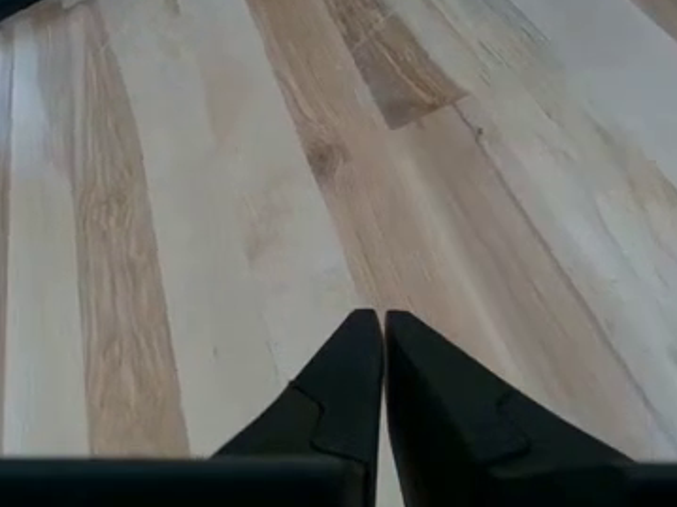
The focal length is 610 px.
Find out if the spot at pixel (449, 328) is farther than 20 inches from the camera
No.
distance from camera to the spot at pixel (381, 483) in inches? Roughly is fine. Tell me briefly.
Close to 9 inches.
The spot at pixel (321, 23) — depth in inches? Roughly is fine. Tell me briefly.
About 14 inches.
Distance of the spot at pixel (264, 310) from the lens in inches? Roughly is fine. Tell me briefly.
11 inches.
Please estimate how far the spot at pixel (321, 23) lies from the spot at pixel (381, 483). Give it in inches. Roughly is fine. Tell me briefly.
approx 10 inches
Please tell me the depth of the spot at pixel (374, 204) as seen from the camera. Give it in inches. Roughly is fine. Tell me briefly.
11 inches from the camera.
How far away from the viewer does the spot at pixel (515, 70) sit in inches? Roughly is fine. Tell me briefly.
Estimated at 12 inches.
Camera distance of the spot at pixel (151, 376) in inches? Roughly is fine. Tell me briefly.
The camera is 11 inches from the spot at pixel (151, 376).
